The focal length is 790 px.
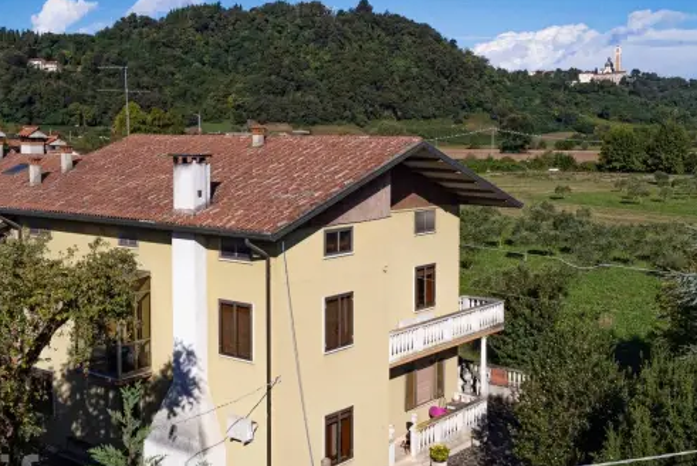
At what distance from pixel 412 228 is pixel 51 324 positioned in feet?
32.5

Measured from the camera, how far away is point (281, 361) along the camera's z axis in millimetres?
15725

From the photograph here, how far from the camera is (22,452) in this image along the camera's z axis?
14.4 m

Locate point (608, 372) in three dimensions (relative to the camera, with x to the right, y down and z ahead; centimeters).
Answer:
(523, 281, 1587)

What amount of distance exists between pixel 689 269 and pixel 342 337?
11.4 metres

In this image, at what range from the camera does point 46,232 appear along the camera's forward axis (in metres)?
19.7

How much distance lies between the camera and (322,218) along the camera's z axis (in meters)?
16.4

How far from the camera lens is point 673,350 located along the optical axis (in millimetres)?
19755

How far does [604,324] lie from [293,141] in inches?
774

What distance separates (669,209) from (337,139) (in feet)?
171

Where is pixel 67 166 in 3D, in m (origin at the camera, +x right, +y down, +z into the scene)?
(-7.83, -1.84, 21.87)

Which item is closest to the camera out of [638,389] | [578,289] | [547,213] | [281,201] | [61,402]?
[638,389]

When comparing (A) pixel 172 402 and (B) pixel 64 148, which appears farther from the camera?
(B) pixel 64 148

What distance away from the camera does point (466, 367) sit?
2449 cm

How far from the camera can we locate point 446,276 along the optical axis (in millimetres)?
21602

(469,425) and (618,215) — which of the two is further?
(618,215)

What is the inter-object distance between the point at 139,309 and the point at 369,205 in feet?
18.4

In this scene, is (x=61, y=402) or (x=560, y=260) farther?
(x=560, y=260)

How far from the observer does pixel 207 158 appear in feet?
53.5

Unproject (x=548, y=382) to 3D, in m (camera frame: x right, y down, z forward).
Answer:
(4.12, 3.08, 16.25)

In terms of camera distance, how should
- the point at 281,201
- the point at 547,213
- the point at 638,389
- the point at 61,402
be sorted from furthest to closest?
the point at 547,213, the point at 61,402, the point at 281,201, the point at 638,389

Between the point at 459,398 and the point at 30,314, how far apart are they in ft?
43.3

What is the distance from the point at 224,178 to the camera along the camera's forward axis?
1792cm
